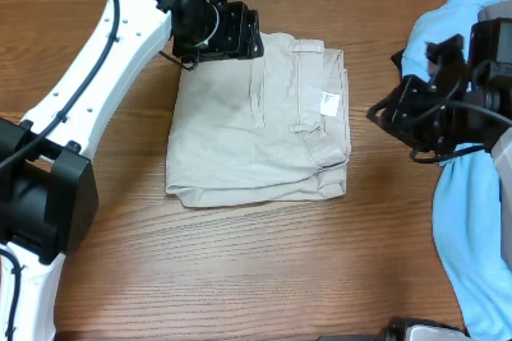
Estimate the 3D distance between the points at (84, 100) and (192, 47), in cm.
27.3
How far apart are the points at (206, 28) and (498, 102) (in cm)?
32.5
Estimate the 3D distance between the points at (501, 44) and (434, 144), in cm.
15.6
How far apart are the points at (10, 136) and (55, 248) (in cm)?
11.7
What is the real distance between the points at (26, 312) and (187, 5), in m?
0.357
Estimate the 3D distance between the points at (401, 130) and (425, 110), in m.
0.035
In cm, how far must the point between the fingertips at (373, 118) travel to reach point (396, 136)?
9.0
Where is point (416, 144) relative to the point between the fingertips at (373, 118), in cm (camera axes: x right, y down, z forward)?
2.5, 3.3, -8.4
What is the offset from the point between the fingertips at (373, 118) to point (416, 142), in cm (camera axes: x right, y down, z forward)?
2.2, 3.0, -9.1
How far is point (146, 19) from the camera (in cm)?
55.5
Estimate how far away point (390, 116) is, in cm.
67.7
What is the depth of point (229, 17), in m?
0.732
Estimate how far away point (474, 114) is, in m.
0.551
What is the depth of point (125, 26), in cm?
55.0
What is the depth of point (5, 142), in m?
0.484
